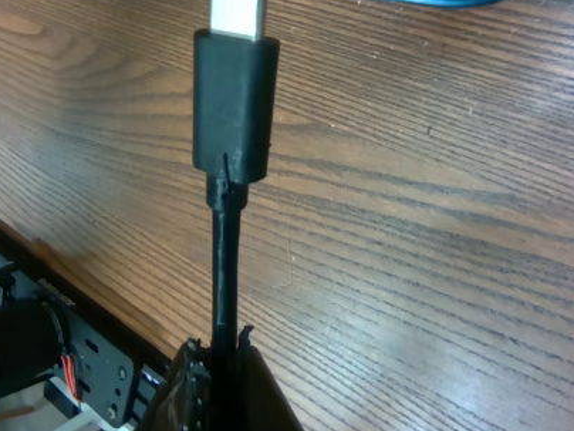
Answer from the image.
depth at the spot at pixel column 561, row 20: 20.7 centimetres
the spot at pixel column 371, row 123 camera depth: 25.1 centimetres
nearest to cam (the spot at pixel column 493, row 379|the spot at pixel column 56, row 300): the spot at pixel column 493, row 379
range the spot at pixel column 371, row 123 to the spot at pixel column 56, row 300: 28.5 centimetres
the spot at pixel column 503, row 302 distance from viewpoint: 23.8 centimetres
